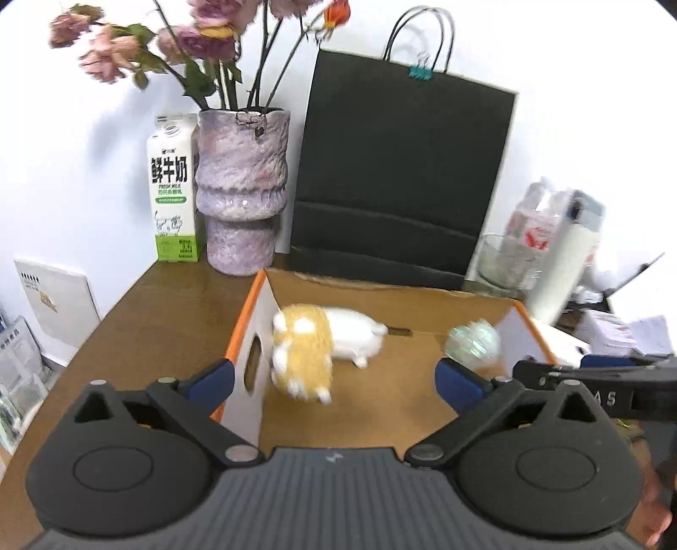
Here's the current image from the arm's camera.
Need to know the nearer one: the surface at (451, 221) or the open cardboard box at (254, 339). The open cardboard box at (254, 339).
How much distance separates the camera from the surface at (231, 484)? Give it in centimeters. 4.8 cm.
How far is the surface at (594, 339) from where the picture was taken? Give it in centimeters. 36.3 cm.
Measure the surface at (446, 376) to the open cardboard box at (254, 339), straight line. Give it in centimeters. 21.1 cm.
please estimate depth for the surface at (600, 194)
Give it in centimeters. 43.1 cm.
